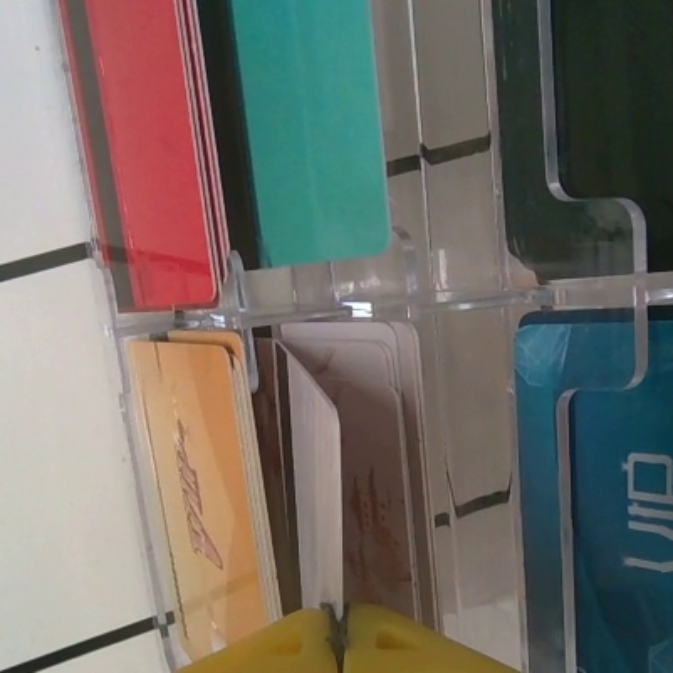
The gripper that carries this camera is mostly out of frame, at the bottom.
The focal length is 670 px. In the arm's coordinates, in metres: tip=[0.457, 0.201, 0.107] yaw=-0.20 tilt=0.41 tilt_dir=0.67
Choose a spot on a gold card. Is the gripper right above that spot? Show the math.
Gold card: pixel (200, 499)
Where the gripper would land: (287, 558)
Offset right in the picture: about -0.015 m
Offset up in the picture: about 0.007 m
Picture right, in the arm's axes = (cos(yaw), sin(yaw)) = (cos(-0.20), sin(-0.20)) = (0.980, -0.199)
Picture up, in the arm's axes = (-sin(yaw), cos(yaw)) = (0.199, 0.980)
Move = offset right * picture right + offset up * picture up = -0.015 * (0.980, -0.199) + 0.007 * (0.199, 0.980) = (-0.013, 0.010) m
New position = tip + move = (0.457, 0.201) + (-0.013, 0.010) = (0.444, 0.211) m
Distance to move = sqrt((-0.013)^2 + 0.010^2) = 0.016 m
Lined up (within 0.02 m)? 0.016 < 0.02, so yes
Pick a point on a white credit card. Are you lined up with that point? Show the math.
White credit card: pixel (313, 482)
Where the gripper would land: (287, 558)
Offset right in the picture: about 0.003 m
Offset up in the picture: about 0.018 m
Picture right, in the arm's axes = (cos(yaw), sin(yaw)) = (cos(-0.20), sin(-0.20)) = (0.980, -0.199)
Picture up, in the arm's axes = (-sin(yaw), cos(yaw)) = (0.199, 0.980)
Move = offset right * picture right + offset up * picture up = 0.003 * (0.980, -0.199) + 0.018 * (0.199, 0.980) = (0.007, 0.017) m
New position = tip + move = (0.457, 0.201) + (0.007, 0.017) = (0.464, 0.218) m
Distance to move = sqrt(0.007^2 + 0.017^2) = 0.018 m
Lined up (within 0.02 m)? 0.018 < 0.02, so yes
